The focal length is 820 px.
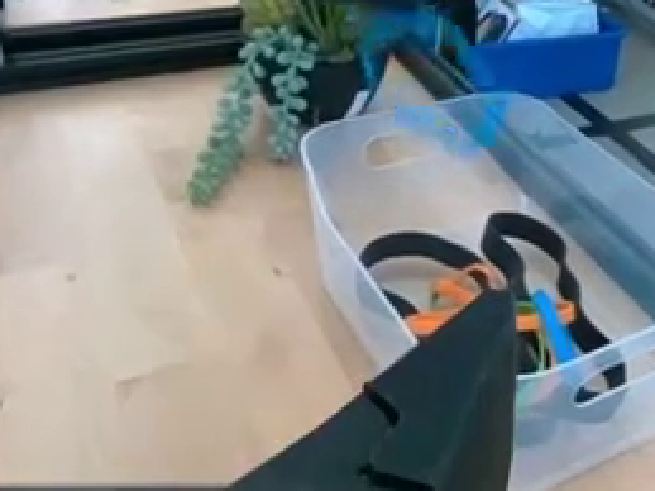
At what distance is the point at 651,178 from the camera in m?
2.037

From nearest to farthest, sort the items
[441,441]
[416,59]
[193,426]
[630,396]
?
[441,441], [630,396], [193,426], [416,59]

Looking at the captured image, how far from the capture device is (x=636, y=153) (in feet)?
7.005

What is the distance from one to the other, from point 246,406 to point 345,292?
66 mm

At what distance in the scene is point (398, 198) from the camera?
48.6 centimetres

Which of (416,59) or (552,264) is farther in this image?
(416,59)

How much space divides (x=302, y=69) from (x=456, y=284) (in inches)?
7.59

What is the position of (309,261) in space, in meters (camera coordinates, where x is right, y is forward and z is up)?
(-0.007, 0.459, -0.008)

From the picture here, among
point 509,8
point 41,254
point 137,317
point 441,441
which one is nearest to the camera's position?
point 441,441

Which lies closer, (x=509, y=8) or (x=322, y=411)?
(x=322, y=411)

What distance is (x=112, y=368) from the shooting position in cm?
40.3

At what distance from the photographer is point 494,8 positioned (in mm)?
2340

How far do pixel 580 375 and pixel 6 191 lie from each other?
0.369 metres

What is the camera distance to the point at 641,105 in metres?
2.369

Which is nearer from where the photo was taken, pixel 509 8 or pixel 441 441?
pixel 441 441

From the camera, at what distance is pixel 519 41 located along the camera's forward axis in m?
2.270

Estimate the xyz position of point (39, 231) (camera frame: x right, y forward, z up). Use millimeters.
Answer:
(-150, 490, 9)

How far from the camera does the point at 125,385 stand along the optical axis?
0.394 metres

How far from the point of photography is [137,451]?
0.363 meters

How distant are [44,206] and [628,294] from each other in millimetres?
331

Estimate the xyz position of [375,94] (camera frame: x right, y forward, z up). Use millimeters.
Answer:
(37, 611, 112)

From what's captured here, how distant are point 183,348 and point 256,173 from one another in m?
0.155

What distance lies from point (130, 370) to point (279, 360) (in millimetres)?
65
